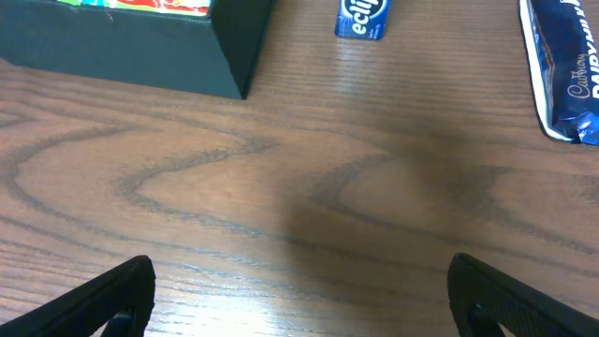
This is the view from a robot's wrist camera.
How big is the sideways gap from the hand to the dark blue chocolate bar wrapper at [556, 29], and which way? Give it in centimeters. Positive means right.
18.3

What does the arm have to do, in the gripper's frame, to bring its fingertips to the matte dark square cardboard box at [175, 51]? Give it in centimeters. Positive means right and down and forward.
-7.7, -5.8, 13.0

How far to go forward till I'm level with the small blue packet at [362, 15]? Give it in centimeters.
17.9

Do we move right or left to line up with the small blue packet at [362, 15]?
right

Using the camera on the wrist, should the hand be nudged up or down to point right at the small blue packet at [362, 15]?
up

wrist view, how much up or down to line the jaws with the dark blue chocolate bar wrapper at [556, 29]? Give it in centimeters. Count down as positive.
-7.1

